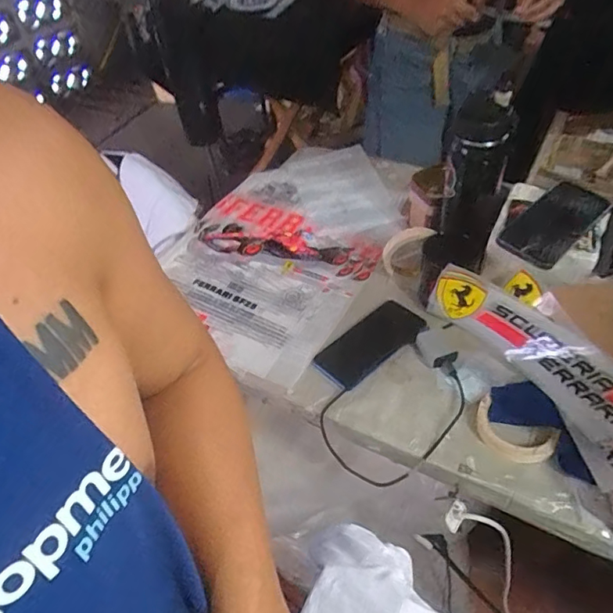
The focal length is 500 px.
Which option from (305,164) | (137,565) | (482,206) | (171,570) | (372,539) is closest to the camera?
(137,565)

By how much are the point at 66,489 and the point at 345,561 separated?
0.321m

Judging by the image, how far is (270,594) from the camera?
322 millimetres

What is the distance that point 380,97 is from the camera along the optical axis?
4.448 ft

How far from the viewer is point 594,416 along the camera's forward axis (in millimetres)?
595

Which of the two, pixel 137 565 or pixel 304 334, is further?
pixel 304 334

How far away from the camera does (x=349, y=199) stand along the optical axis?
1.014 m

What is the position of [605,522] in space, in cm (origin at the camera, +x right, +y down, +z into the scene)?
(32.8, 23.7, 54.5)

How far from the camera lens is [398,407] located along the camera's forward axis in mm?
676

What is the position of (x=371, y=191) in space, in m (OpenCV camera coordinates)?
(0.135, -0.240, 1.039)

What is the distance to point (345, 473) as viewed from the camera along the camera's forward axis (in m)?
1.003

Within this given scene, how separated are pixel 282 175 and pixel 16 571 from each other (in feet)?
3.303

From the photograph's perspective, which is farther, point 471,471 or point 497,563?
point 497,563

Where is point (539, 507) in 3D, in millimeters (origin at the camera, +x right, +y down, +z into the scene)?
(267, 231, 570)

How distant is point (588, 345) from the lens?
0.630 metres

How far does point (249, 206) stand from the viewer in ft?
3.364

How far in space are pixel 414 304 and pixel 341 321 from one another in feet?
0.394

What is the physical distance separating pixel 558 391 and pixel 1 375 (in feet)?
2.090

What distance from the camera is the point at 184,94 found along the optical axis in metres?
1.189

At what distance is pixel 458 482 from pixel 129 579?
47.0 cm

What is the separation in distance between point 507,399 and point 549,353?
0.268 ft

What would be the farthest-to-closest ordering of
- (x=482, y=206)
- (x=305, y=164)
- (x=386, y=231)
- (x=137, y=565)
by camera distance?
(x=305, y=164), (x=386, y=231), (x=482, y=206), (x=137, y=565)

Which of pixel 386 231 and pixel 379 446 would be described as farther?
pixel 386 231
